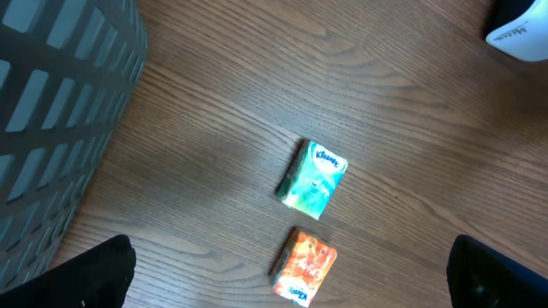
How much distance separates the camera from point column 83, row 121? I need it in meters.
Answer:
Close to 0.180m.
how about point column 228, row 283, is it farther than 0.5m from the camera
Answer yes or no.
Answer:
no
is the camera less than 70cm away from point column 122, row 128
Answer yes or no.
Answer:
yes
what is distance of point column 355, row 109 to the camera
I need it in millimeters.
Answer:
Close to 332mm.
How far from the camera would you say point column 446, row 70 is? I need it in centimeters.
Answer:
Estimated at 34.9cm.
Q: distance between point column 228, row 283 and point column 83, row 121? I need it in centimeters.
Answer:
Approximately 23.7cm.
